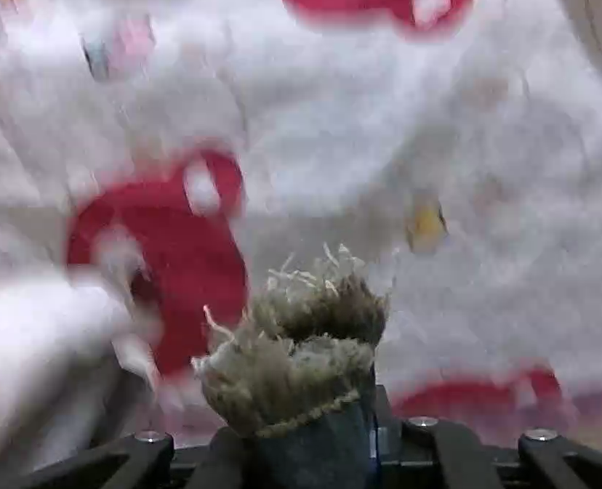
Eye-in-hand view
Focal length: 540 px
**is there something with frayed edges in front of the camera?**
yes, there is

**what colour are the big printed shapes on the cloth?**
dark pinkish red

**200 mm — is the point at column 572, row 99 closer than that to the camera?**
No

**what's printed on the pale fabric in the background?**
it has big rounded cartoon-like shapes with some small motifs scattered around.

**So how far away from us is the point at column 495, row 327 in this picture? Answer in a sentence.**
I'd estimate 490 mm.

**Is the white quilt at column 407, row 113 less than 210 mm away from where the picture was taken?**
No

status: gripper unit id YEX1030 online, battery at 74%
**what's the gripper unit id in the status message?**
YEX1030

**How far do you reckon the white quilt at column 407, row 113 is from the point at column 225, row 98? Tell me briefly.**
About 169 mm apart.

